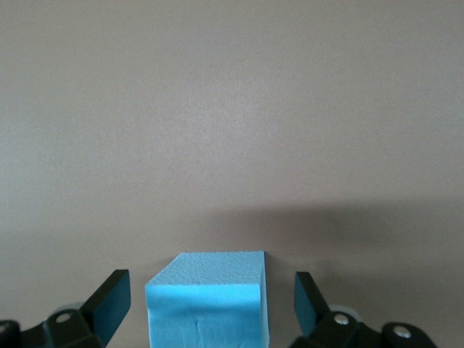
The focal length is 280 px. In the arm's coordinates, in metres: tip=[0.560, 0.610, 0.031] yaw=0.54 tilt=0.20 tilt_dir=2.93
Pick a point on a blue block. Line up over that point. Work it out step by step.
Blue block: at (206, 302)
Spot straight below the gripper: (215, 277)
Offset right in the picture ≈ 0.004 m
Offset up in the picture ≈ 0.001 m
Picture right, in the arm's axes = (cos(yaw), sin(yaw)) = (cos(0.54), sin(0.54)) = (0.858, 0.514)
Picture up, in the arm's axes = (-sin(yaw), cos(yaw)) = (-0.514, 0.858)
Move = offset right × picture right + offset up × picture up = 0.004 × (0.858, 0.514) + 0.001 × (-0.514, 0.858) = (0.003, 0.003) m
New position = tip + move = (0.560, 0.610) + (0.003, 0.003) = (0.563, 0.613) m
Distance to move = √(0.003² + 0.003²) = 0.004 m
Lined up before moving (within 0.02 m)? 0.004 < 0.02, so yes
